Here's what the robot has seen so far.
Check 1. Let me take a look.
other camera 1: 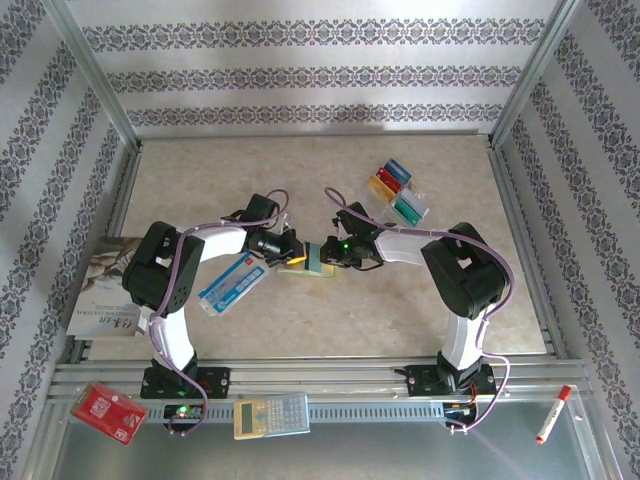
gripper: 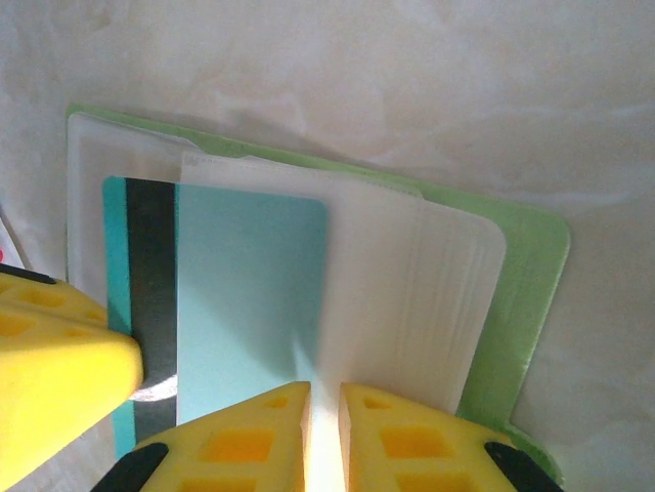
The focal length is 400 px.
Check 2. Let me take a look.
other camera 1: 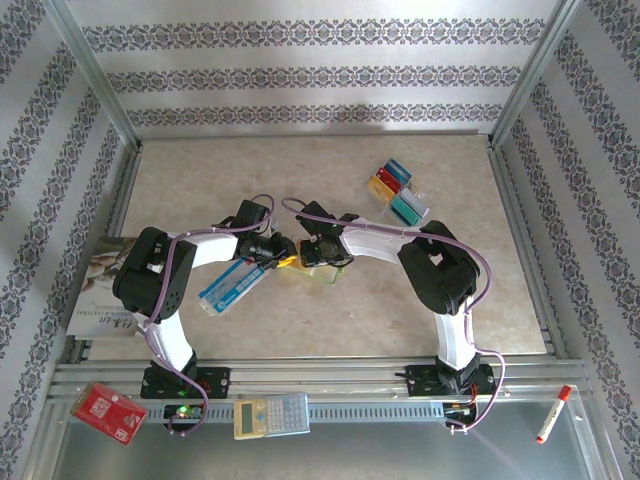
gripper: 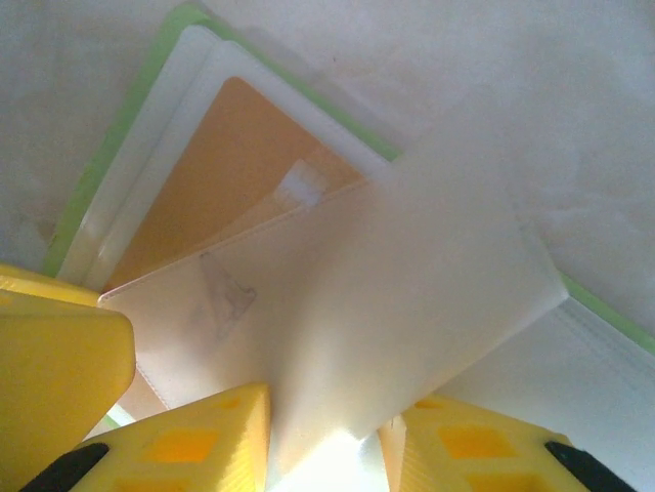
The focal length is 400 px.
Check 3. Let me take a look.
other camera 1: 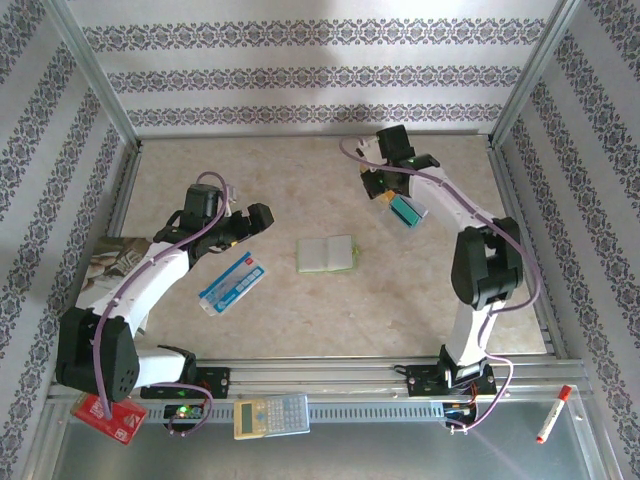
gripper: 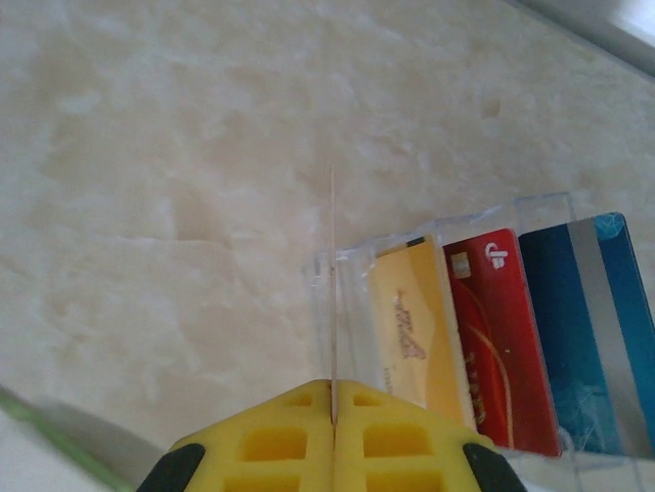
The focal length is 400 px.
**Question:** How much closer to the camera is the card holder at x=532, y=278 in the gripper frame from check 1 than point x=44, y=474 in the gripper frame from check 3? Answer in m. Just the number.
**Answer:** 0.136

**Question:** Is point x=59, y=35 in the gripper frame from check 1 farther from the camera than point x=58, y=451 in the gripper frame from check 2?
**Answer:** Yes

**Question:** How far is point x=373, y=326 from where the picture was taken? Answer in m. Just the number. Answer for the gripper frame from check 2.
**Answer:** 0.085

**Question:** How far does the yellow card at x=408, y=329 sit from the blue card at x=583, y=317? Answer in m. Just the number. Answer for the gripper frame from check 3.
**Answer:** 0.070

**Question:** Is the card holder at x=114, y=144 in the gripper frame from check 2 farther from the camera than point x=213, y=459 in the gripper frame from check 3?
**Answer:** Yes

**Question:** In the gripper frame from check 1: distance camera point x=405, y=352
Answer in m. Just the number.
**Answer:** 0.084

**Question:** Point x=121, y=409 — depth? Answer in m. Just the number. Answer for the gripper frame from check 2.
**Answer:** 0.109

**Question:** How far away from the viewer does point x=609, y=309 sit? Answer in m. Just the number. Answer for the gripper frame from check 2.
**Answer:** 0.080

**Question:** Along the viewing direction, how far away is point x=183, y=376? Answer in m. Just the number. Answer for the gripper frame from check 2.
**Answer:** 0.098

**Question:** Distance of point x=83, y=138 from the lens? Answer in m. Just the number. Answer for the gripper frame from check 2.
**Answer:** 0.100

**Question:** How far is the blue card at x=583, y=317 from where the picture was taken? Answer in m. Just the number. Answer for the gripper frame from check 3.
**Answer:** 0.149

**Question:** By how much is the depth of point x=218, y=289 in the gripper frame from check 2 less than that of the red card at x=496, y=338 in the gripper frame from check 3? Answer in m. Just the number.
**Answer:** 0.066

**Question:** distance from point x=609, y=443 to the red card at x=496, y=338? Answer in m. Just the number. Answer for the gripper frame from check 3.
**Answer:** 0.050

